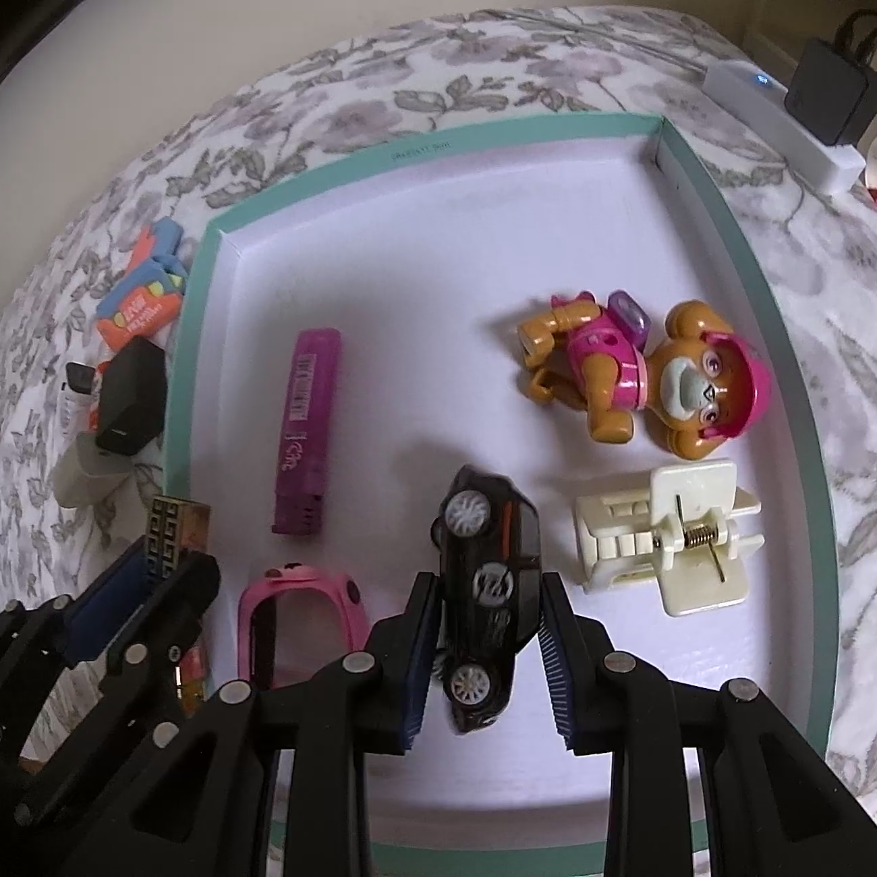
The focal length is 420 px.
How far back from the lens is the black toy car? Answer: 4.2 inches
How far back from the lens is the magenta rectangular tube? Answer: 5.6 inches
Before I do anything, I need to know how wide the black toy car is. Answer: 1.0 inches
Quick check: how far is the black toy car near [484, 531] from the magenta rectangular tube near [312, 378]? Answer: 3.5 inches
